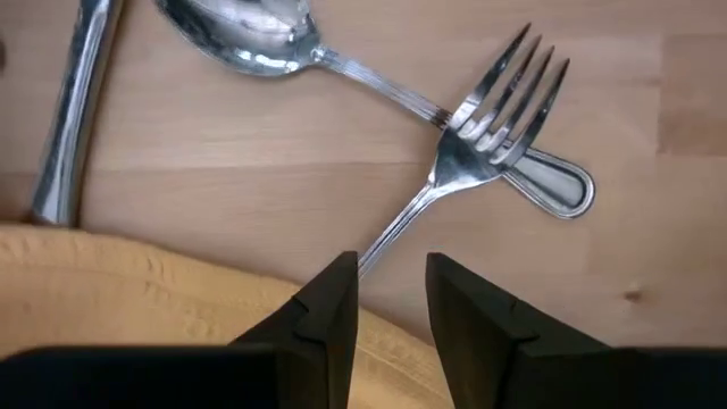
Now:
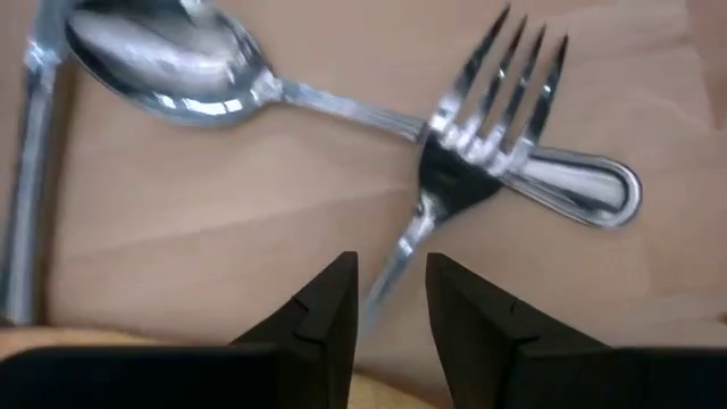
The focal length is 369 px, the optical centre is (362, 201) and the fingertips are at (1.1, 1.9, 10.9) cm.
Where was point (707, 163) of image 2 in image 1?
[646, 179]
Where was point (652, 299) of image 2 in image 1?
[583, 276]
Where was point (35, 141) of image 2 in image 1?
[90, 60]
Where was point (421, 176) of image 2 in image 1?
[437, 156]
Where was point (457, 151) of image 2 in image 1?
[469, 141]
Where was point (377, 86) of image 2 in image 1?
[408, 69]
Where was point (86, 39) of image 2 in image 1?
out of view
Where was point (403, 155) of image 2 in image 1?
[419, 132]
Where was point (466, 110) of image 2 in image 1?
[482, 109]
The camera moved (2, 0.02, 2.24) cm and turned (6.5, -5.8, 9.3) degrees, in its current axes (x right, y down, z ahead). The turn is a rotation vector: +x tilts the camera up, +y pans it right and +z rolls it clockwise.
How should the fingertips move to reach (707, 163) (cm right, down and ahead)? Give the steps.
Match in image 1: (646, 179)
Lens distortion: small
With the camera's turn undone = (646, 179) rotated by (-6.5, 5.8, -9.3) degrees = (703, 168)
Disparity in y = 168 − 163 = 5 px, too small to triangulate
Depth ≈ 11.2 cm
Right of the camera = (x − centre x) × depth ÷ focal length = (707 − 362) × 11.2 ÷ 369 = 10.5 cm
Down from the camera = (y − centre y) × depth ÷ focal length = (163 − 201) × 11.2 ÷ 369 = -1.2 cm
From the fingertips = (right, down, depth) − fingertips = (10.5, -1.2, 11.2) − (1.1, 1.9, 10.9) = (9.4, -3.1, 0.3) cm
Between the fingers? no
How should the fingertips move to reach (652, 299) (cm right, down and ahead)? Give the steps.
Match in image 1: (583, 276)
Lens distortion: small
With the camera's turn undone = (583, 276) rotated by (-6.5, 5.8, -9.3) degrees = (658, 284)
Disparity in y = 284 − 299 = -15 px
Pixels from centre = 284 − 201 = 83 px
Depth = (focal length × move down − pixels from centre × move ahead) ÷ disparity = (369 × 0.02 − 83 × 2.24) ÷ (-15) = (7.38 − 185.92) ÷ (-15) = -178.54 ÷ (-15) = 11.9 cm
Right of the camera ≈ 9.5 cm
Down from the camera ≈ 3.2 cm
From the fingertips = (right, down, depth) − fingertips = (9.5, 3.2, 11.9) − (1.1, 1.9, 10.9) = (8.4, 1.3, 1.0) cm
Between the fingers? no
